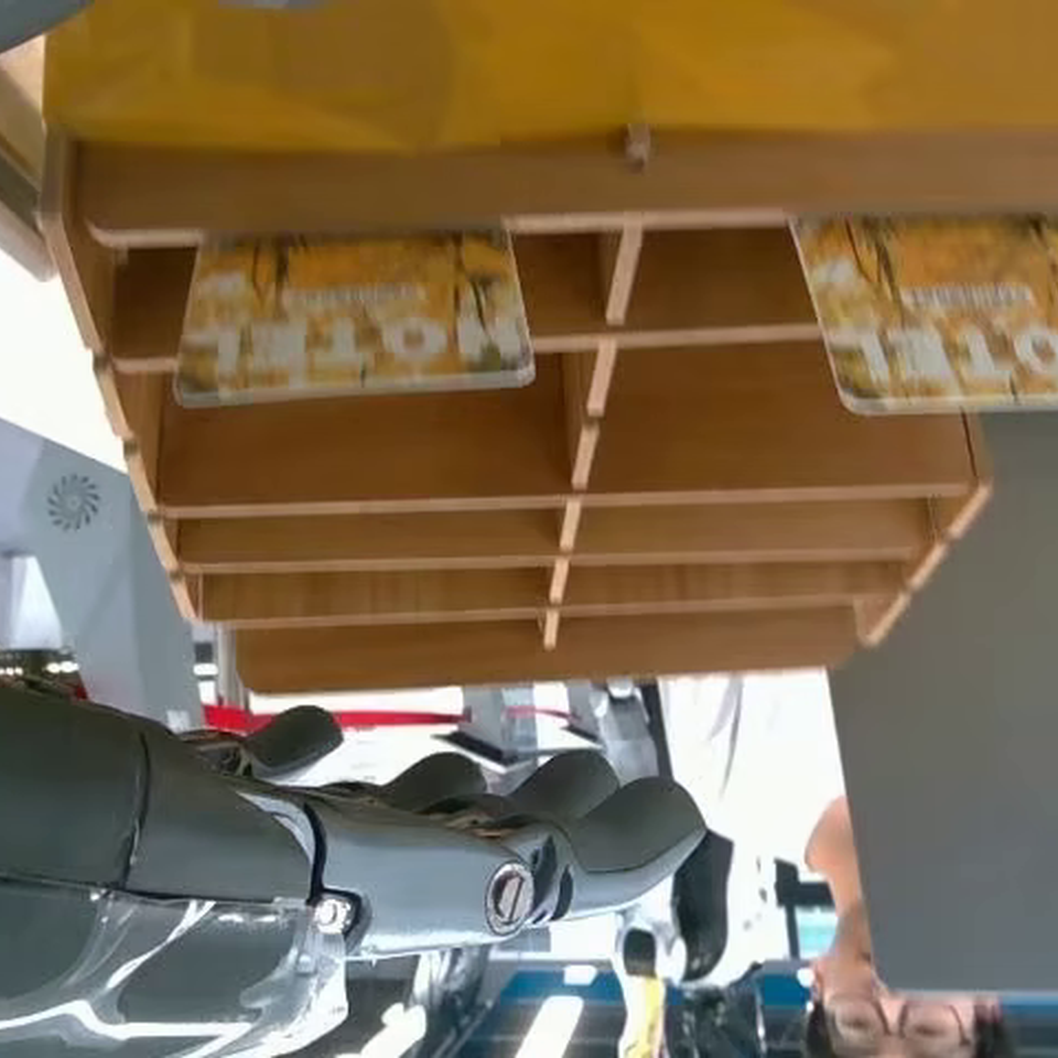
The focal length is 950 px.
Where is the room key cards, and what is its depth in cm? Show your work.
Pixel: (358, 314)
Endpoints: (184, 325), (523, 304)
Apparent size = √((523 - 184)² + (325 - 304)²) = 340 px
True size ≈ 5.4 cm
Depth = focal length · true size / apparent size = 950 · 5.4 / 340 = 15.1 cm
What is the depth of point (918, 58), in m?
0.168
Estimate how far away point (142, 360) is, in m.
0.187
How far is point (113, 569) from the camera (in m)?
1.469
